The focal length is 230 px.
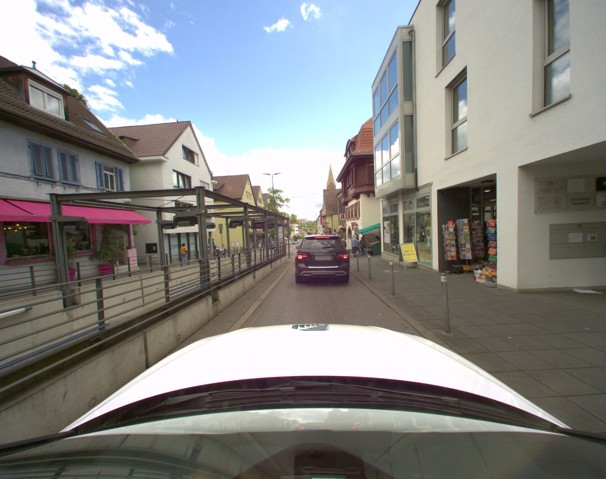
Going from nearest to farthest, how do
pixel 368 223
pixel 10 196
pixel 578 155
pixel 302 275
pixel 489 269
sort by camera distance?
pixel 578 155 < pixel 489 269 < pixel 302 275 < pixel 10 196 < pixel 368 223

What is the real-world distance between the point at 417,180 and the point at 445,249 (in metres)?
3.38

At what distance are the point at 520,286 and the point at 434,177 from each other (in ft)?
15.4

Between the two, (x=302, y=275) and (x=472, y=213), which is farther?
(x=472, y=213)

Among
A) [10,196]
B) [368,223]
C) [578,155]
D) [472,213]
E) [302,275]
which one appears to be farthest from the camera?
[368,223]

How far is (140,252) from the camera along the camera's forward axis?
60.4ft

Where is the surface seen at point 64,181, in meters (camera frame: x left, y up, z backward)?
(11.90, 2.76, -11.14)

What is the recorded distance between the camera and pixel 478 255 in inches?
323

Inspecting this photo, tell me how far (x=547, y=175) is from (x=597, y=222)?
160cm

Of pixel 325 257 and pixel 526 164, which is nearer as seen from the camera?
pixel 526 164

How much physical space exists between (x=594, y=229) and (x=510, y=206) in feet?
6.23

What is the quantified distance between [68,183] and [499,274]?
59.1 feet

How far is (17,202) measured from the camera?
919 cm

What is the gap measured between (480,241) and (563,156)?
4.13 meters

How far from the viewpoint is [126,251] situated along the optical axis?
14.7 metres

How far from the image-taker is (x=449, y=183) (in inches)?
304

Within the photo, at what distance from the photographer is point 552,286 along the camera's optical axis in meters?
5.38

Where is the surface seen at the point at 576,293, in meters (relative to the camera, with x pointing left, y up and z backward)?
(-5.97, -1.22, -5.03)

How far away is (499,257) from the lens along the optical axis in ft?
19.2

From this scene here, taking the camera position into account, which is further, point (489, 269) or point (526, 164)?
point (489, 269)

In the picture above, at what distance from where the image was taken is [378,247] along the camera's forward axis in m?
18.7

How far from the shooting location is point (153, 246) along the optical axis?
18.4 meters

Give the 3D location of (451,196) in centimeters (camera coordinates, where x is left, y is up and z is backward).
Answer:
(-539, 153, -849)
